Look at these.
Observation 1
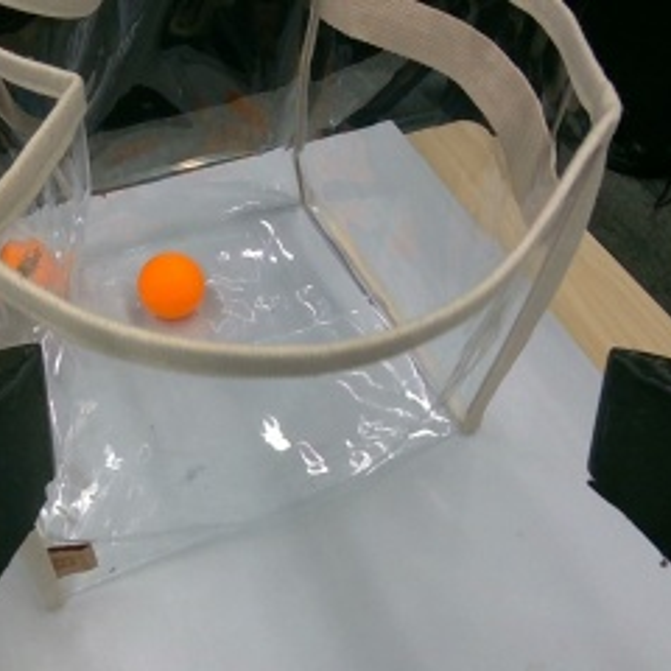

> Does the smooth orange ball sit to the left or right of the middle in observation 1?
left
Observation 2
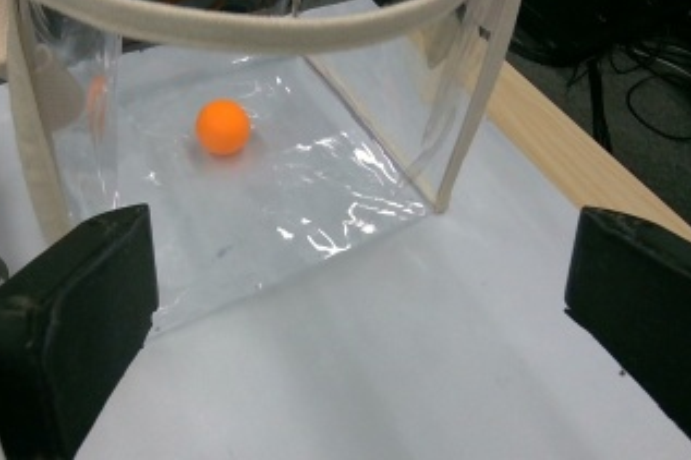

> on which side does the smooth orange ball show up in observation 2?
left
